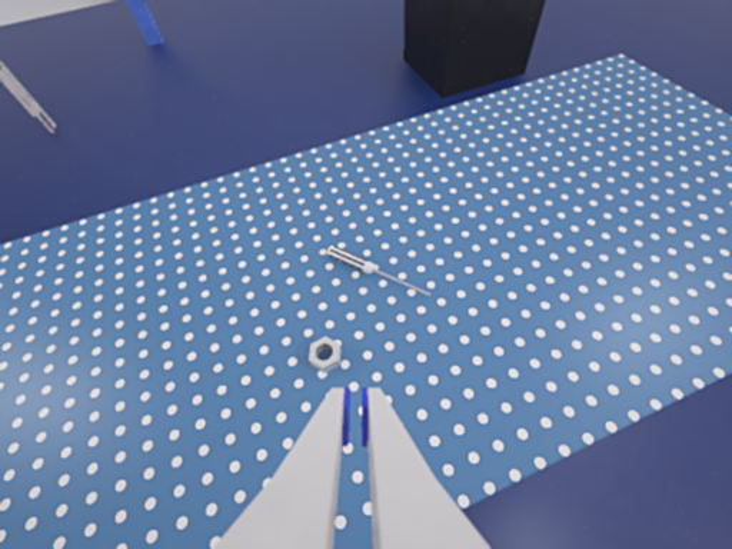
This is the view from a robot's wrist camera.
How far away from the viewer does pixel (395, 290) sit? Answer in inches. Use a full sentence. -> Relative to the camera, pixel (395, 290) sits at a depth of 18.2 inches.
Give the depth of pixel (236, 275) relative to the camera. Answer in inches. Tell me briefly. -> The z-distance from the camera to pixel (236, 275) is 19.5 inches.
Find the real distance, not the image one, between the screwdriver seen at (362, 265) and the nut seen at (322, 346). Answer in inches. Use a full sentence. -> The distance of the screwdriver seen at (362, 265) from the nut seen at (322, 346) is about 4.7 inches.
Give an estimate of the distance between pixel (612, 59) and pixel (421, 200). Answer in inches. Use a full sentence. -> A straight line from pixel (612, 59) to pixel (421, 200) would be 22.0 inches long.
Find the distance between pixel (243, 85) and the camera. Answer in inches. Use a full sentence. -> The distance between the camera and pixel (243, 85) comes out to 93.5 inches.
